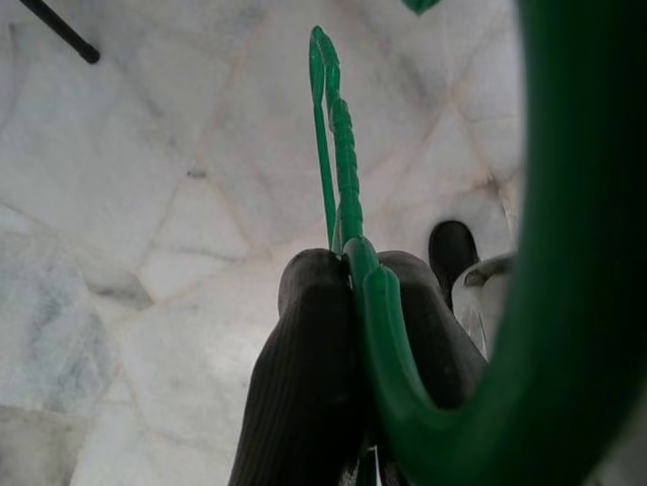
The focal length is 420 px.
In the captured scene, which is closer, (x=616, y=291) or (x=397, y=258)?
(x=616, y=291)

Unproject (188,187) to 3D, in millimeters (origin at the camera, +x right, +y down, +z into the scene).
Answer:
(-218, -89, 666)

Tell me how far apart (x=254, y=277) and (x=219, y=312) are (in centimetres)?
8.6

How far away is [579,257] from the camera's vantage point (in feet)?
0.224

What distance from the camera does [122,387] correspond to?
2.375 feet

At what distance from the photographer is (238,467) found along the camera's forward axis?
0.199ft

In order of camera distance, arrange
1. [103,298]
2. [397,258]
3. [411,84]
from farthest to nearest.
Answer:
[103,298]
[411,84]
[397,258]

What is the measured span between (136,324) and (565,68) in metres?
0.748

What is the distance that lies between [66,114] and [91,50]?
11.4 centimetres

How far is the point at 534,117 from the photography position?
91 mm

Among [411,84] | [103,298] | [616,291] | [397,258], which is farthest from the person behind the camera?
[103,298]

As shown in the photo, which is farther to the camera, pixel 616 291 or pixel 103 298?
pixel 103 298

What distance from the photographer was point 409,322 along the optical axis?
0.072 metres

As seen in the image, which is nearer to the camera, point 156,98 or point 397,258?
point 397,258

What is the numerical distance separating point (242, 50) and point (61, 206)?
40.4cm

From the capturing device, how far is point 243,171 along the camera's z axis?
65.1cm

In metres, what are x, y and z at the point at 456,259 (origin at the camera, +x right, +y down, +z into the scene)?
(0.193, 0.024, 0.597)

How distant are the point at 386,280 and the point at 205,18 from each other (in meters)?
0.682

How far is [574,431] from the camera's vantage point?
0.064 meters

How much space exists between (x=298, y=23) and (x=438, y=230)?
0.371 meters

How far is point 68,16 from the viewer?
65.6 centimetres

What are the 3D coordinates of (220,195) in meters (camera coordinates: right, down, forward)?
(-0.164, -0.076, 0.661)

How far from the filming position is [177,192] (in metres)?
0.670
